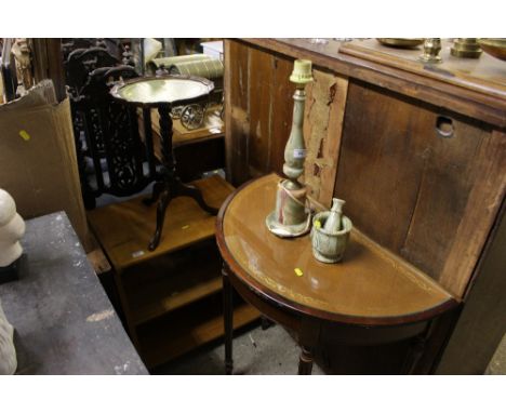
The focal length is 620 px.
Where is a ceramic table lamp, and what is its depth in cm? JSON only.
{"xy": [294, 159], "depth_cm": 139.3}
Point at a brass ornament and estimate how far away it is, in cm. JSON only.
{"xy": [466, 48], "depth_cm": 134.4}
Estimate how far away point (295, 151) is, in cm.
138.6
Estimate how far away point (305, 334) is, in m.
1.295
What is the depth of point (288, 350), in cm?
204.2
